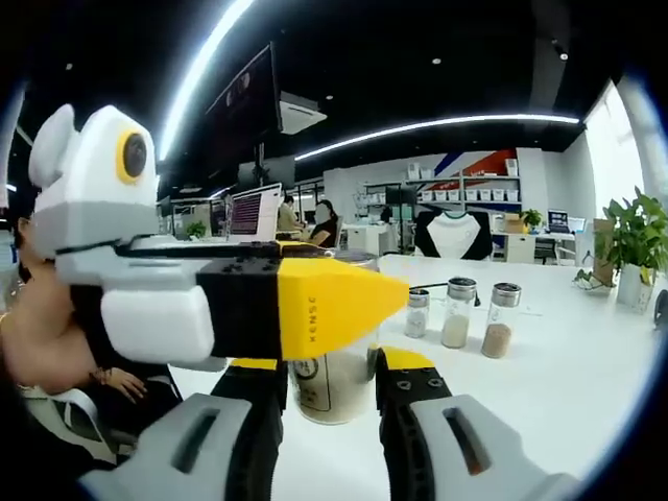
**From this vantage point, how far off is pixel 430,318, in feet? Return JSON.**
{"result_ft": 1.5}

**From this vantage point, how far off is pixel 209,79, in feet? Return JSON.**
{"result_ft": 5.6}

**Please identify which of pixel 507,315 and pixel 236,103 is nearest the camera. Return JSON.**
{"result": "pixel 507,315"}

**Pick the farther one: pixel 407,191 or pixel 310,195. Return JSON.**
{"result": "pixel 310,195"}

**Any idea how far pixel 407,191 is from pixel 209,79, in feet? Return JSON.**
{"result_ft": 11.7}

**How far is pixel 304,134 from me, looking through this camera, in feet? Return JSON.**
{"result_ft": 13.3}

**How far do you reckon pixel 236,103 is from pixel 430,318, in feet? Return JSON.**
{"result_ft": 3.0}

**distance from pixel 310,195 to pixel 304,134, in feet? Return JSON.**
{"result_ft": 6.6}

